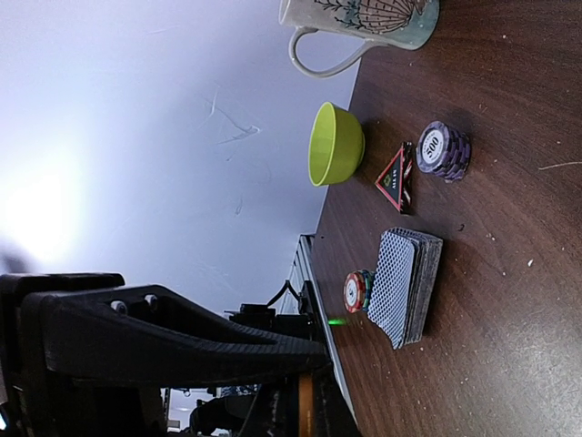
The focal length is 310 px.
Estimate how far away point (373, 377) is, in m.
0.299
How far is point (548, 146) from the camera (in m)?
0.131
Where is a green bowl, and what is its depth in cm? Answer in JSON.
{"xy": [336, 145], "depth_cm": 34.8}
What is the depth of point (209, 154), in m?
0.537
